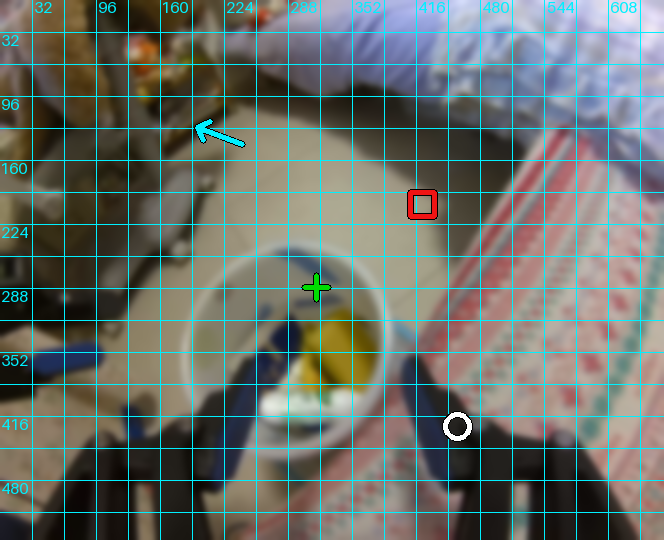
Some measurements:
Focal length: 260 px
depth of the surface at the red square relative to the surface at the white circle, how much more 56.1 cm
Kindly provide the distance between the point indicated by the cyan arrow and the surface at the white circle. 156.5 cm
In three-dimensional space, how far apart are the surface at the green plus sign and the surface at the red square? 43.5 cm
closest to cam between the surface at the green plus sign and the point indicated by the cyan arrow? the surface at the green plus sign
